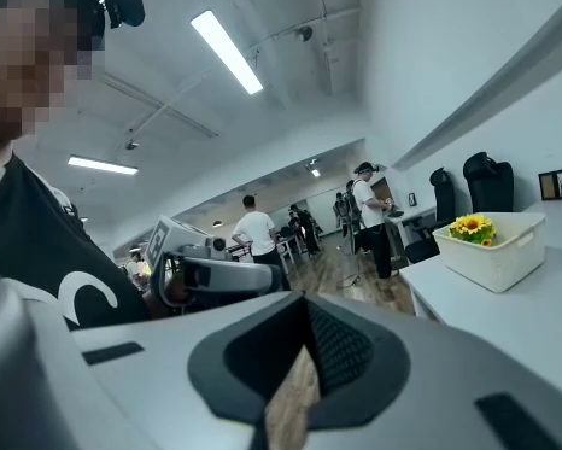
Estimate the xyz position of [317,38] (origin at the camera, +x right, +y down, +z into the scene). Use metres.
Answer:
(0.364, -2.276, 1.543)

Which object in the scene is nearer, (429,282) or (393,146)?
(429,282)

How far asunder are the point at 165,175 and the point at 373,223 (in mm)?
4455

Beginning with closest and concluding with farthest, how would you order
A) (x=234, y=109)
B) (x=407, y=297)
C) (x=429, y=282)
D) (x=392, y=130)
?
(x=429, y=282), (x=407, y=297), (x=392, y=130), (x=234, y=109)

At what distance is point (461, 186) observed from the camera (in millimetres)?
1150

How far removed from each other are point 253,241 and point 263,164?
1.526 metres

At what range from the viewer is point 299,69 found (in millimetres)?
2184

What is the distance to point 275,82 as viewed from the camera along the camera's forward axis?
2280 mm

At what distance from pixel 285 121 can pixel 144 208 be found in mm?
4074

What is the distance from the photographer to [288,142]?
306.7cm

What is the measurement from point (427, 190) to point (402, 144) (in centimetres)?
68.3

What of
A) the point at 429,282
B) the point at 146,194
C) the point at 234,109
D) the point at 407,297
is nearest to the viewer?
the point at 429,282

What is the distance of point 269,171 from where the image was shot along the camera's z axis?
10.599 feet

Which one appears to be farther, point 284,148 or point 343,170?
point 343,170

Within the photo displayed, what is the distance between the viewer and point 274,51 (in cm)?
166.7

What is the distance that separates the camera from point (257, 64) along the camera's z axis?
190.1cm

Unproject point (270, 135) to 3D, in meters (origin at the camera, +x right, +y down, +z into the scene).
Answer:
(-0.223, -1.641, 3.156)

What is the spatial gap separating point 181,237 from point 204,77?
2.497 metres

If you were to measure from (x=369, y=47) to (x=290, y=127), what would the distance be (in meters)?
1.869

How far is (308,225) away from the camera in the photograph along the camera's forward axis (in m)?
4.941

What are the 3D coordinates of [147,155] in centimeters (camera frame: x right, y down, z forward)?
(-300.1, -145.6, 350.9)

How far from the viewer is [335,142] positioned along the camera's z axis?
110.88 inches

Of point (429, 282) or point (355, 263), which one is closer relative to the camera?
point (429, 282)
